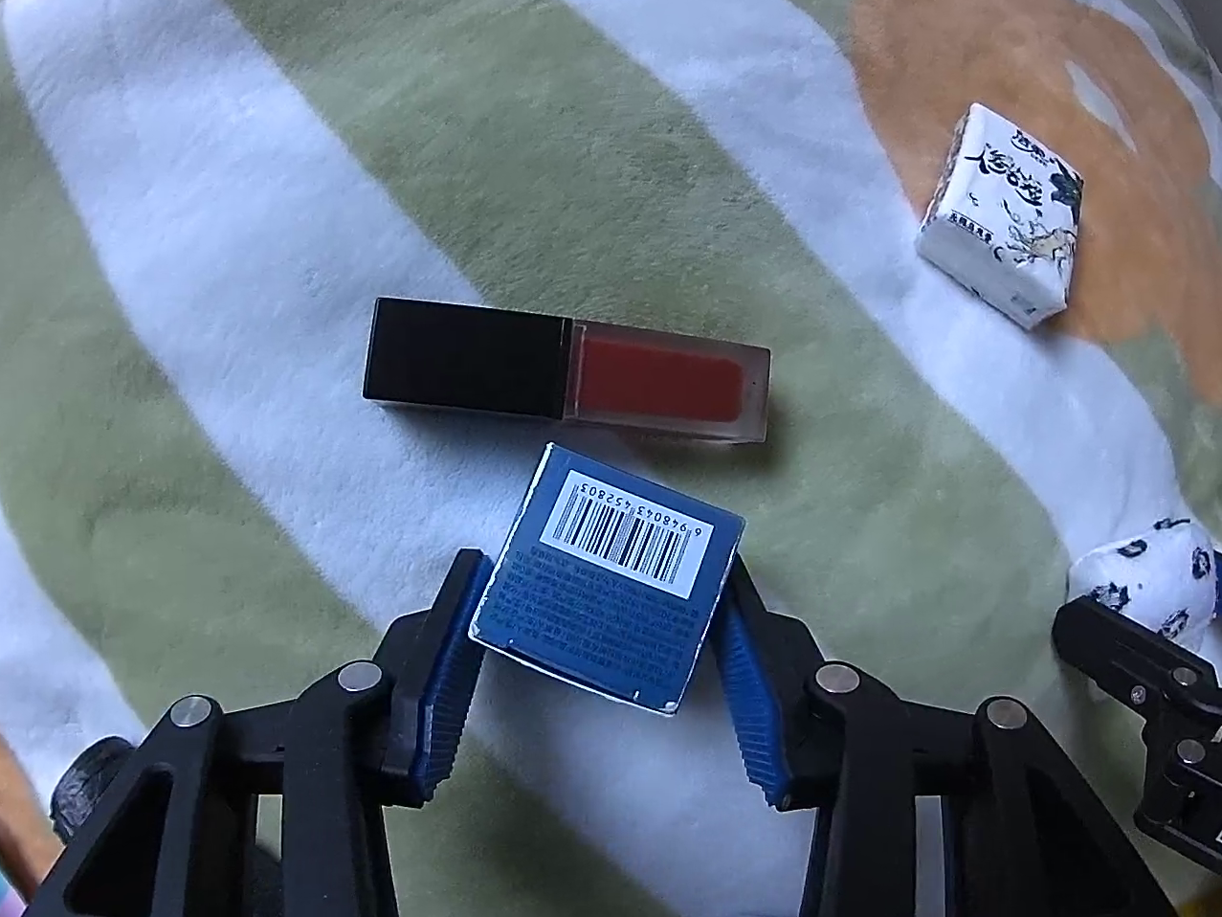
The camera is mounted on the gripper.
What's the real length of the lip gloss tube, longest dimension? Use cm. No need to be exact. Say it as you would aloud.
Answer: Eight centimetres
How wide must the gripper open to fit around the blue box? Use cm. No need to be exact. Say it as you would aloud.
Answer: Four centimetres
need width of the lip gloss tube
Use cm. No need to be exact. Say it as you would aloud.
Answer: Two centimetres
